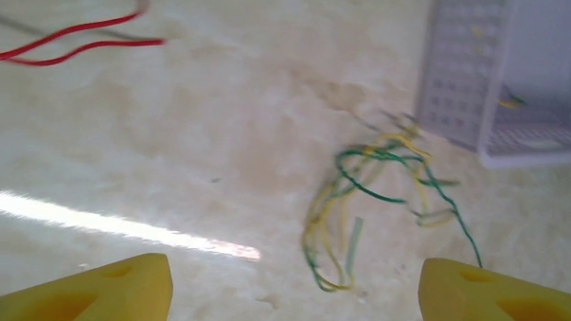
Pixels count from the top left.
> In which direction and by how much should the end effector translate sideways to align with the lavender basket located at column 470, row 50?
right 13.8 centimetres
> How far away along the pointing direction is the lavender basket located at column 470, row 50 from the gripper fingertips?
about 22.5 centimetres
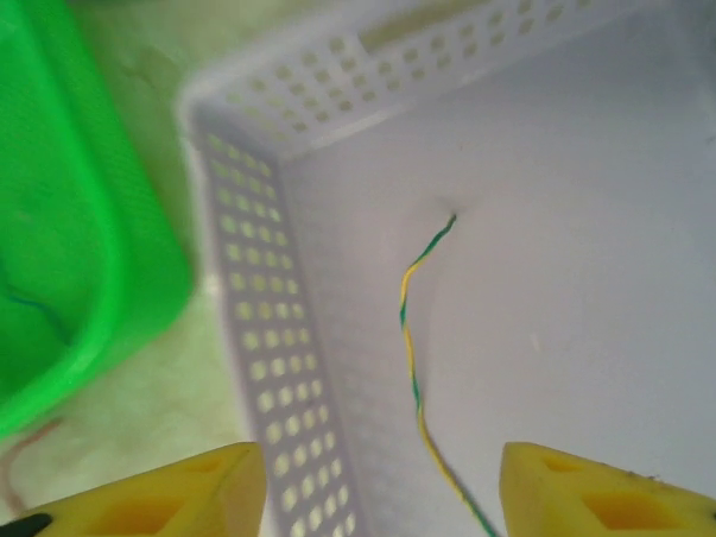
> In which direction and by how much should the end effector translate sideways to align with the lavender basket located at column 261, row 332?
left 5.8 centimetres
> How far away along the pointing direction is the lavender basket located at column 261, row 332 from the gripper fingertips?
about 12.9 centimetres
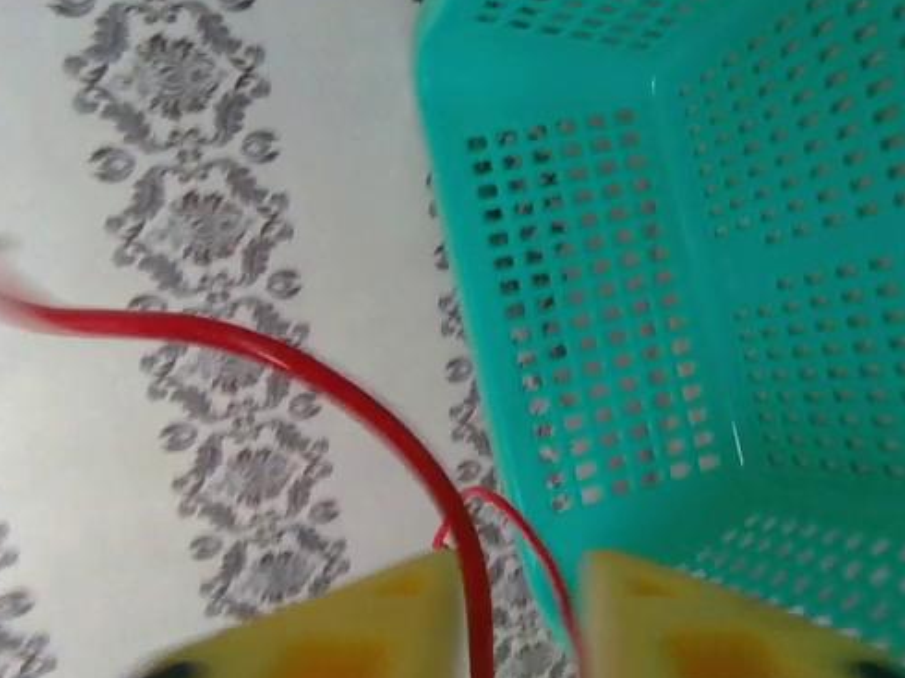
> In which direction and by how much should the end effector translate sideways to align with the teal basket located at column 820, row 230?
right 10.6 centimetres
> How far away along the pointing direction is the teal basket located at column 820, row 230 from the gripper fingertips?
about 17.4 centimetres
